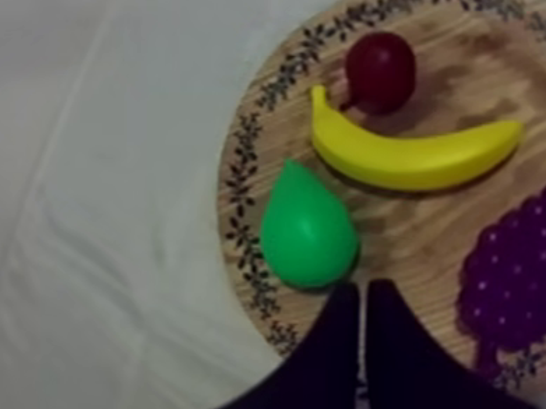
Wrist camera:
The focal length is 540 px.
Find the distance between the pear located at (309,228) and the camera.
roughly 0.338 m
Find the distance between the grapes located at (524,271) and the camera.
roughly 0.284 m
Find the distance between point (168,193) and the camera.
roughly 0.464 m
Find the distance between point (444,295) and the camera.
roughly 0.350 m
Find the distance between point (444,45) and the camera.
roughly 0.378 m
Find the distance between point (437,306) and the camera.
roughly 0.350 m
